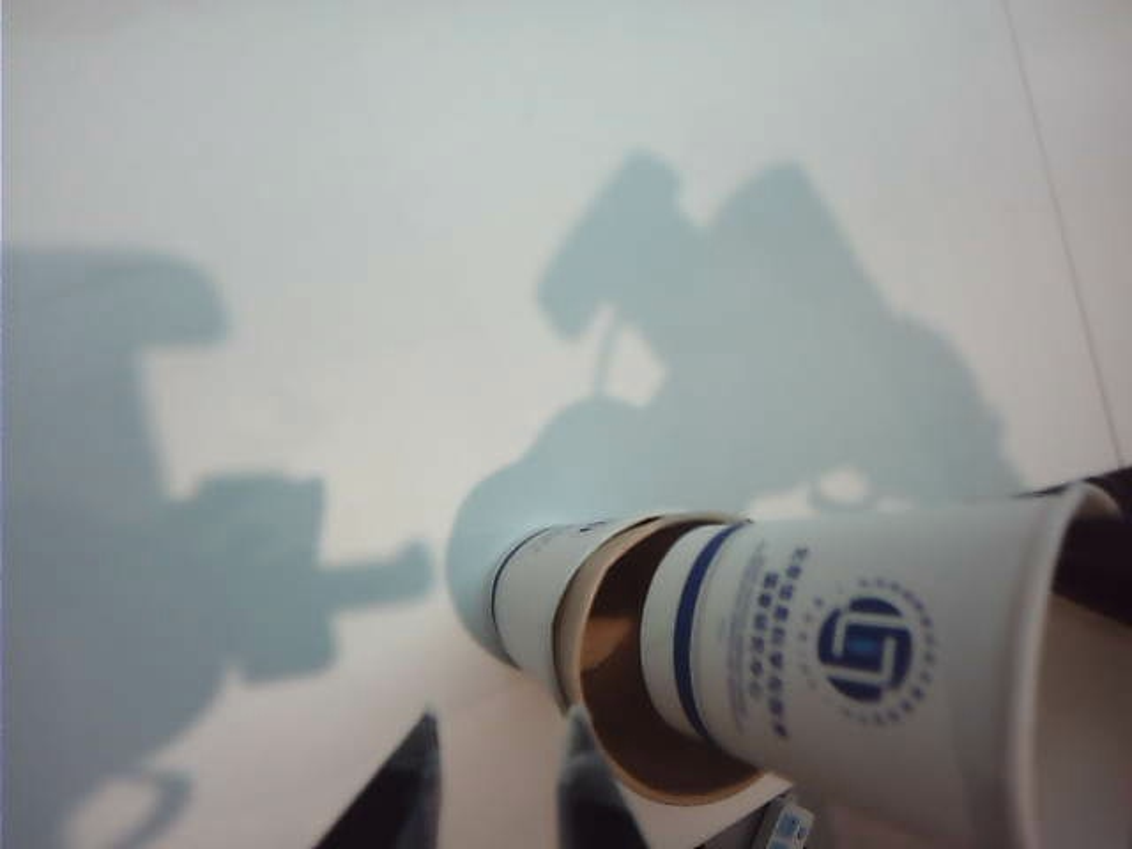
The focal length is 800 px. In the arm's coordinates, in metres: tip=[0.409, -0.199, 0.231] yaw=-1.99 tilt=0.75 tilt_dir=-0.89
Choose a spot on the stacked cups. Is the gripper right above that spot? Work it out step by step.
Stacked cups: at (566, 604)
Where the gripper would land: (328, 610)
Gap right in the picture ≈ 0.051 m
Gap up in the picture ≈ 0.008 m
Picture right, in the arm's axes = (cos(yaw), sin(yaw)) = (cos(-1.99), sin(-1.99)) = (-0.407, -0.913)
Picture up, in the arm's axes = (-sin(yaw), cos(yaw)) = (0.913, -0.407)
Move = gap right × picture right + gap up × picture up = 0.051 × (-0.407, -0.913) + 0.008 × (0.913, -0.407) = (-0.013, -0.050) m
New position = tip + move = (0.409, -0.199) + (-0.013, -0.050) = (0.396, -0.249) m
Distance to move = √((-0.013)² + (-0.050)²) = 0.052 m
Lined up (within 0.02 m)? 0.052 ≥ 0.02, so no
